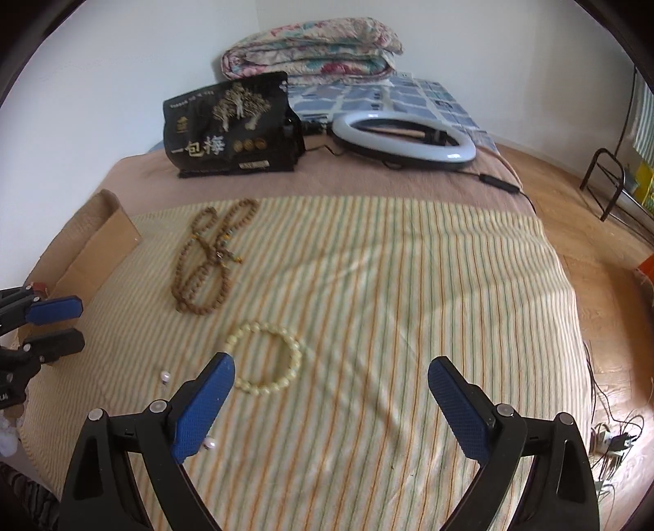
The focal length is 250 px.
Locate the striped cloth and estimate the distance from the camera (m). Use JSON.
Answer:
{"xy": [388, 286], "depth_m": 0.206}

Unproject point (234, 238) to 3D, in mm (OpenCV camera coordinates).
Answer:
(-100, -48, 251)

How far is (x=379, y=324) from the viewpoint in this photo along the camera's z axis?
0.613ft

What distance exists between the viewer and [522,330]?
170 mm

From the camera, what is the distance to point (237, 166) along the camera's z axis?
0.327m

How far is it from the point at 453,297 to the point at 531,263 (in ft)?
0.393

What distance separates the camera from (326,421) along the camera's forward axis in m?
0.150

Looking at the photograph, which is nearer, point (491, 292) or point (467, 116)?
point (491, 292)

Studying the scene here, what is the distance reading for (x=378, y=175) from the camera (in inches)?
12.23

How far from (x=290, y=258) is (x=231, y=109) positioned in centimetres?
24.7

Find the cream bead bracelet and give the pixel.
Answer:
[265,359]

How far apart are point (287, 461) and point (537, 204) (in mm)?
1250

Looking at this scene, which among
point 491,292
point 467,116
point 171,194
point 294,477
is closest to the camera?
point 294,477

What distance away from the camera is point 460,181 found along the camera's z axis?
299mm

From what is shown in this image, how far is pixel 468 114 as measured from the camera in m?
0.567

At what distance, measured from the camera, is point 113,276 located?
0.240m

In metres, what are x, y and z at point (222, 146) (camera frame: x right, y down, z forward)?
(-0.157, -0.204, 0.309)

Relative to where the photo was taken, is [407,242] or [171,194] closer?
[407,242]

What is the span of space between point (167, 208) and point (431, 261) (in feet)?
1.195

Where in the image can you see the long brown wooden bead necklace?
[204,261]
